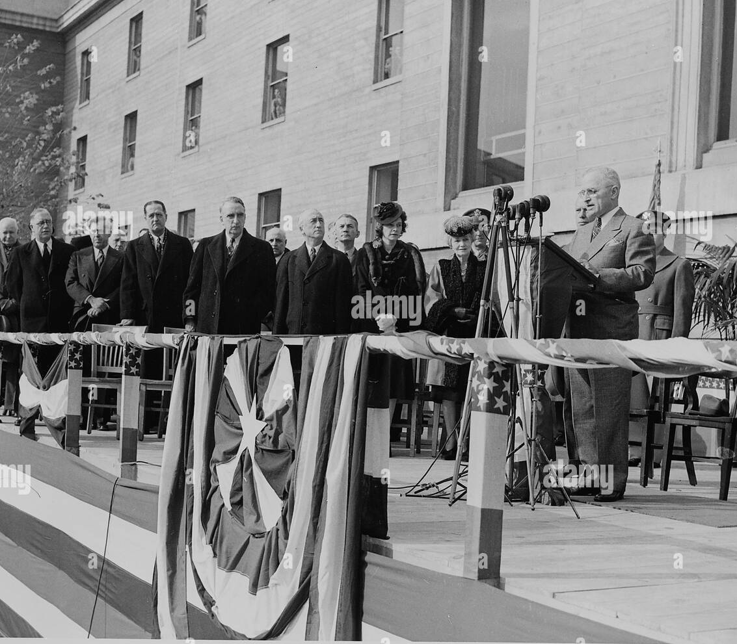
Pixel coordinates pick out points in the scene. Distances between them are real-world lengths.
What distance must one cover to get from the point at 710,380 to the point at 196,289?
4571 millimetres

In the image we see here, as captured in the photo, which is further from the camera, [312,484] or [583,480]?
[583,480]

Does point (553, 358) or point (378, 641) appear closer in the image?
point (553, 358)

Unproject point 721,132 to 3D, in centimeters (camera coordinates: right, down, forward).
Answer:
(344, -185, 1010)

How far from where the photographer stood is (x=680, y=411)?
932 centimetres

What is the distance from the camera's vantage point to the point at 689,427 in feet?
22.3

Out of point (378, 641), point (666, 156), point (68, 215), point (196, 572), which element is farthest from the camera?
point (68, 215)

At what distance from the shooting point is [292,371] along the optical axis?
186 inches

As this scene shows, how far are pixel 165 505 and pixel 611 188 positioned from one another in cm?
291

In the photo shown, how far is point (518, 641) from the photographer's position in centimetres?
319

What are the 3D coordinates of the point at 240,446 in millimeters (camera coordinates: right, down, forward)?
(-605, 587, 4917)

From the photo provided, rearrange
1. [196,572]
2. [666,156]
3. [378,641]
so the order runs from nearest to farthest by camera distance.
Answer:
[378,641], [196,572], [666,156]

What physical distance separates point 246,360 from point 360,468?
1.15 m

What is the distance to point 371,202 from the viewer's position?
16.5 m

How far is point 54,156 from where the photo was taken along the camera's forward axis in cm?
2334

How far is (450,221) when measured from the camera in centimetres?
690

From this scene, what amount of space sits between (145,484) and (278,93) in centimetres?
1441

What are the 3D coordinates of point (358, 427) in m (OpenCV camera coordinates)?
(-0.04, 0.42, 4.08)

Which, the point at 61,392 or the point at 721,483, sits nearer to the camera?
the point at 721,483

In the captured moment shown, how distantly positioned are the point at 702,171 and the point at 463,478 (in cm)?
500

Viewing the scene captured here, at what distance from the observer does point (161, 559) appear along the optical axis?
533cm

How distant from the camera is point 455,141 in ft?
47.0

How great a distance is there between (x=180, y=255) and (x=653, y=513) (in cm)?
498
